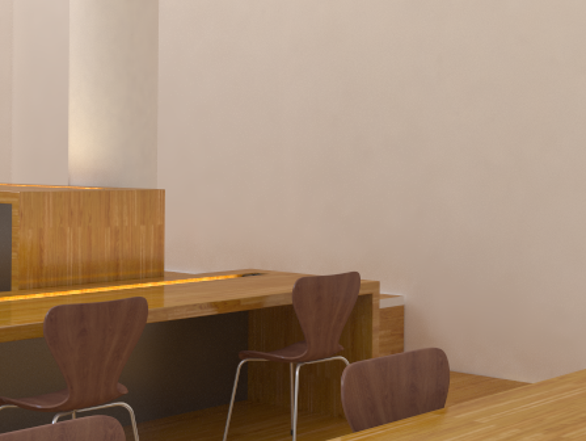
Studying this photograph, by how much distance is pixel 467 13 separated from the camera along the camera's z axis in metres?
6.10

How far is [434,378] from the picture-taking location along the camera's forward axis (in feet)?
8.73

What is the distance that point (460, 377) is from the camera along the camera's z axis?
606 centimetres

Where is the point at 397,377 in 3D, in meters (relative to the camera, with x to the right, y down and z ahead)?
(0.23, 0.34, 2.58)

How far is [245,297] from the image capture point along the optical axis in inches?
172

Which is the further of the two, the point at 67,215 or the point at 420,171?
the point at 420,171

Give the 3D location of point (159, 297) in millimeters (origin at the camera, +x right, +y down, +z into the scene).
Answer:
(-495, 283, 4330)

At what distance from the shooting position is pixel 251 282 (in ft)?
15.9

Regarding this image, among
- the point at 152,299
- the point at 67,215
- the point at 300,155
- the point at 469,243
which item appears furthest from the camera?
the point at 300,155

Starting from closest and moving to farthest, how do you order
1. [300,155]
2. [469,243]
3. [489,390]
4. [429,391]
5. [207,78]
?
1. [429,391]
2. [489,390]
3. [469,243]
4. [300,155]
5. [207,78]

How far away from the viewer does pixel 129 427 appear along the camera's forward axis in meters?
4.88

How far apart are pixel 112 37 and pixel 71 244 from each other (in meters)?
1.20

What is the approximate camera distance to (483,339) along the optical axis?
6.11 metres

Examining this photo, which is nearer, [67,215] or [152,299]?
[152,299]

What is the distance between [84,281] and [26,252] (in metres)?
0.31

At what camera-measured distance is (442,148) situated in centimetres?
623

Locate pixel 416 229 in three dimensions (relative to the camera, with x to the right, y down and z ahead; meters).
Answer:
(0.68, 0.05, 6.37)

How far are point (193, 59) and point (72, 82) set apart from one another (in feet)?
6.65

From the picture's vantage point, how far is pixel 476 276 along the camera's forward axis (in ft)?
20.1

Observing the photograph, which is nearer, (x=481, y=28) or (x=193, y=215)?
(x=481, y=28)

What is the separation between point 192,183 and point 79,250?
9.22ft

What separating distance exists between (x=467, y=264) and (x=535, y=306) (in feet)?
1.47

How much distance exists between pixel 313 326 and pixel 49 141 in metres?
4.69
